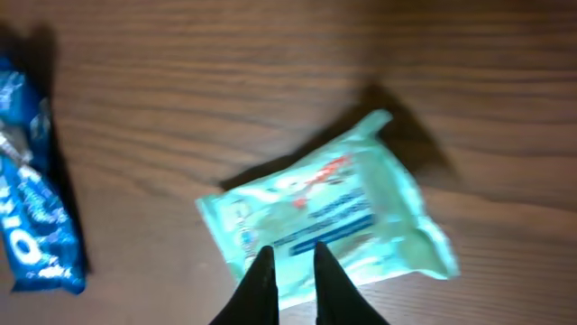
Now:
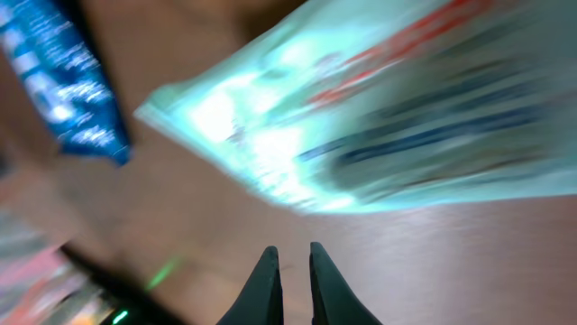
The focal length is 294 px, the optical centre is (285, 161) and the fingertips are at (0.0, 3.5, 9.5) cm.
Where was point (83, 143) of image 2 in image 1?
[51, 277]
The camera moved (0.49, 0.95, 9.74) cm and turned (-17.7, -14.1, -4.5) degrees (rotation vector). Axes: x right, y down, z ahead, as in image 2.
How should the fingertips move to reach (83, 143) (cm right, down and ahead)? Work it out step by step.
In image 1: (51, 277)
Lens distortion: small
With the camera's turn undone = (51, 277) rotated by (17.7, 14.1, 4.5) degrees = (157, 159)
Disparity in x = 157 − 83 = 74 px
Pixels from centre = 157 − 285 = -128 px
Depth = (focal length × move right − pixels from centre × move ahead) / disparity = (294 × 0.49 − (-128) × 9.74) / 74 = (144.06 − (-1246.72)) / 74 = 1390.78 / 74 = 18.8 cm
Right of the camera ≈ -13.1 cm
Down from the camera ≈ -1.1 cm
From the fingertips = (right, down, depth) − fingertips = (-13.1, -1.1, 18.8) − (0.0, 3.5, 9.5) = (-13.1, -4.6, 9.3) cm
Between the fingers? no
